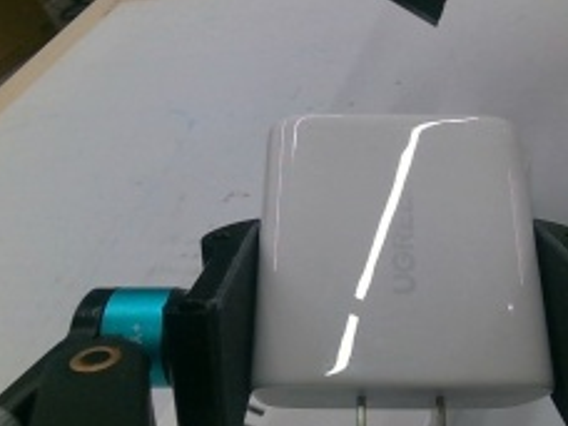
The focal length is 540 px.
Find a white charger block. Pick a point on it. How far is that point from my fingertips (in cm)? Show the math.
Where the fingertips would meet: at (390, 292), depth: about 11.4 cm
White charger block: at (399, 317), depth: about 8.6 cm
Ahead = object depth - fingertip depth = 8.6 - 11.4 = -2.8 cm
Right of the fingertips: about -0.1 cm
Down from the fingertips: about 0.2 cm
Distance = sqrt(ahead^2 + right^2 + down^2) = sqrt((-2.8)^2 + (-0.1)^2 + 0.2^2) = 2.8 cm
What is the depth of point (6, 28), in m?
2.16
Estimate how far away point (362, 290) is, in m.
0.09
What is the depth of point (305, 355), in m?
0.09
